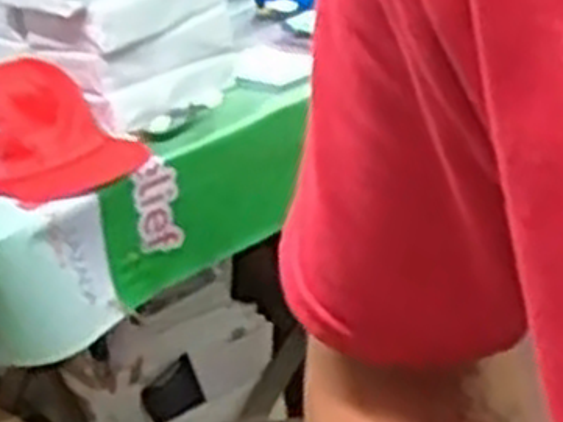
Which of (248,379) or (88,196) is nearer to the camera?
(88,196)

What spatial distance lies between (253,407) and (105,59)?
66.1cm

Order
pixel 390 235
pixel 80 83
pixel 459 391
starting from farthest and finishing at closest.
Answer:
pixel 80 83, pixel 459 391, pixel 390 235

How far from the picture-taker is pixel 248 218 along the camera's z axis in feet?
5.110

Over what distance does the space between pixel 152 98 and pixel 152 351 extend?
436mm

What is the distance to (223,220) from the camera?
4.943ft

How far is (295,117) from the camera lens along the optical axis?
158.9 cm

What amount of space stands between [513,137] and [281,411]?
5.472 ft

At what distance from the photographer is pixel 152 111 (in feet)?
4.828

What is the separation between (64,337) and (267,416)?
62.9cm

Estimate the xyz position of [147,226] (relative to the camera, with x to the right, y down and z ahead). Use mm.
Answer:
(-155, 18, 1398)

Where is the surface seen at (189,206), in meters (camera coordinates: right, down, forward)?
(-0.110, -0.006, 1.449)

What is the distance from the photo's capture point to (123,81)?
146.4 centimetres

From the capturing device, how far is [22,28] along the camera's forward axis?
5.038 feet

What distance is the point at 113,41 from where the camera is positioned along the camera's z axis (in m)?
1.444

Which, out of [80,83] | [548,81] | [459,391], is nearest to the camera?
[548,81]

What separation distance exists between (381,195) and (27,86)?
110.9 centimetres

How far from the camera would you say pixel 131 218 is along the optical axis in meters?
1.374

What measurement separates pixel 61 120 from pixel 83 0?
14.4 centimetres

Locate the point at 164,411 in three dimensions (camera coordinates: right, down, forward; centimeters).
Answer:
(-17.0, 29.2, 175.5)

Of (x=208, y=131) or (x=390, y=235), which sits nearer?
(x=390, y=235)

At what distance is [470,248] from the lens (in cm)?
33.5

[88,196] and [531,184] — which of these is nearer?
[531,184]
